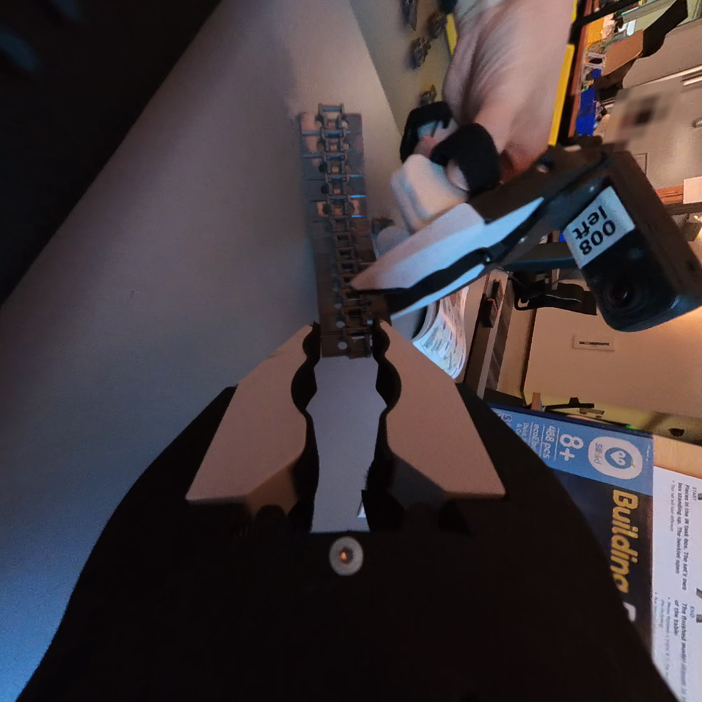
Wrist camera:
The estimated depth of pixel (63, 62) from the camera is 83 mm.
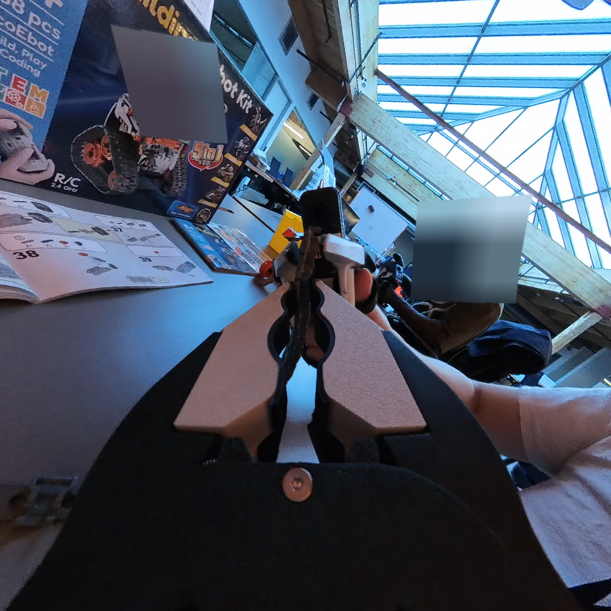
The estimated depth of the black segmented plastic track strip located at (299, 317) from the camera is 134 mm.
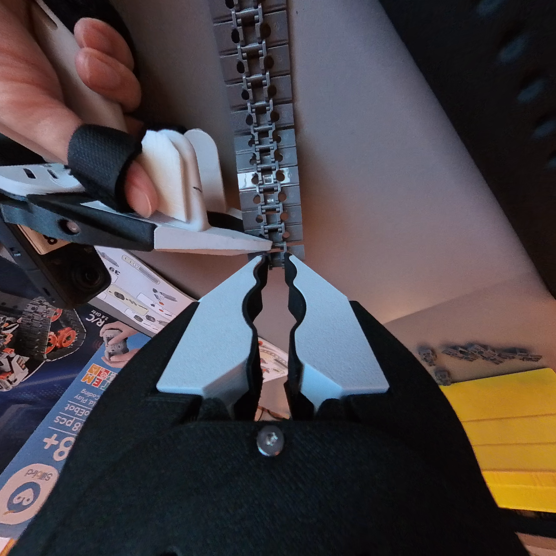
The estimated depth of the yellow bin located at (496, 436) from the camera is 259 mm.
